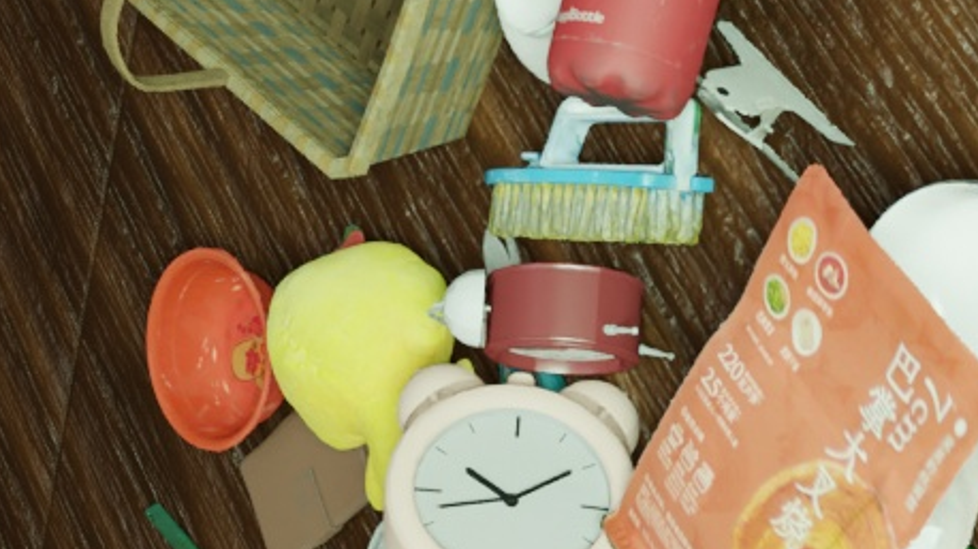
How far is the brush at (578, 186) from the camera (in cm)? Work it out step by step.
Opposite edges: (484, 176), (713, 182)
Actual span across the view ≈ 12.0 cm
Apparent span = √((713 − 484)² + (182 − 176)²) = 229 px
Focal length ≈ 1960 px
Depth = focal length × actual span ÷ apparent span = 1960 × 12.0 ÷ 229 = 102.7 cm
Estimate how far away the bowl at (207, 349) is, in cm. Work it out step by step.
Opposite edges: (200, 248), (222, 453)
Actual span across the view ≈ 13.4 cm
Apparent span = √((222 − 200)² + (453 − 248)²) = 206 px
Depth = focal length × actual span ÷ apparent span = 1960 × 13.4 ÷ 206 = 127.5 cm
